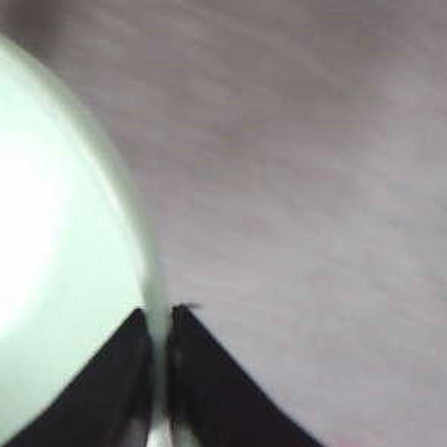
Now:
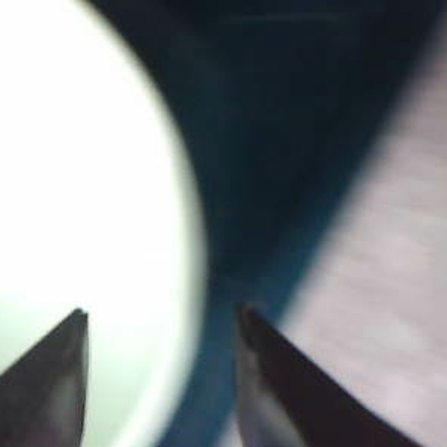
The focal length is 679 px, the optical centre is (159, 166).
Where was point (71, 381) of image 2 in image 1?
on the gripper
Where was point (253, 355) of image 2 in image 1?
on the gripper
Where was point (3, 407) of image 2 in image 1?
on the gripper
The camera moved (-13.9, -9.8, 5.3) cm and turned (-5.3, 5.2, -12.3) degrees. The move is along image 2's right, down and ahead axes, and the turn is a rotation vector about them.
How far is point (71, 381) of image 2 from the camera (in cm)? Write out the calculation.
In image 1: it moves with the camera, so can't triangulate
Estimated depth ≈ 10.3 cm
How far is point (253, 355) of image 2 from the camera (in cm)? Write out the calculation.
In image 1: it moves with the camera, so can't triangulate
Estimated depth ≈ 10.4 cm
